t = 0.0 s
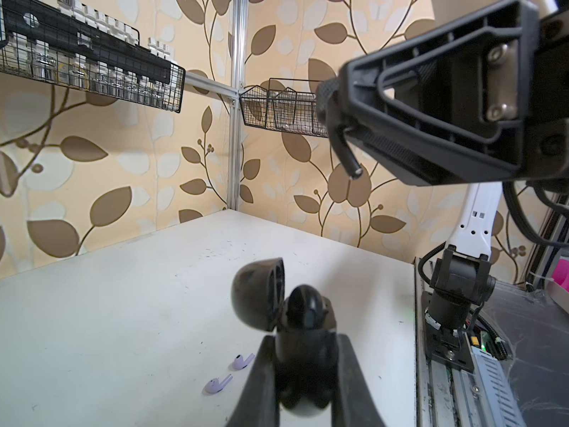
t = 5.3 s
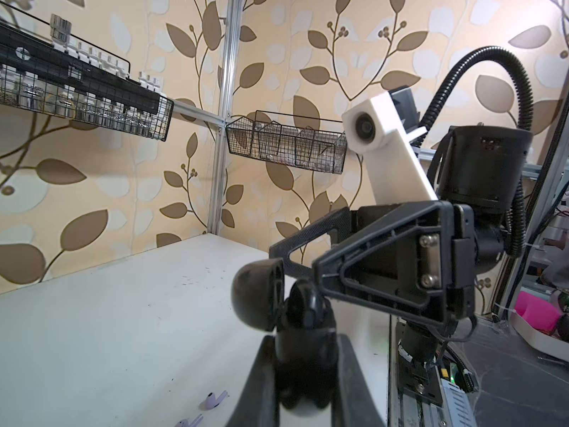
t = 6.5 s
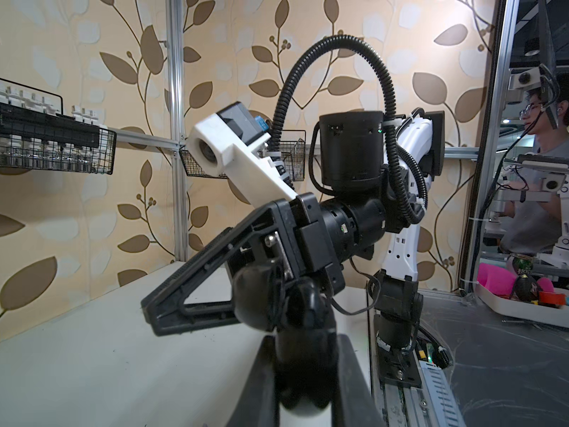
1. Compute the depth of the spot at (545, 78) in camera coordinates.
505 mm.
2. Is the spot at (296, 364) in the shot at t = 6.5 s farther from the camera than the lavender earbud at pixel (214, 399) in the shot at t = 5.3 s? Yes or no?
No.
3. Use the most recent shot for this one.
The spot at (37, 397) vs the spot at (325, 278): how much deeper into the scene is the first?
251 mm.
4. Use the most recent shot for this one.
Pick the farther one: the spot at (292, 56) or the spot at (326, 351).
The spot at (292, 56).
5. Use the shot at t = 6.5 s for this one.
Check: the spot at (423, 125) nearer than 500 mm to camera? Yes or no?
Yes.
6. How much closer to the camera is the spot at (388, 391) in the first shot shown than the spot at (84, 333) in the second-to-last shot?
114 mm.
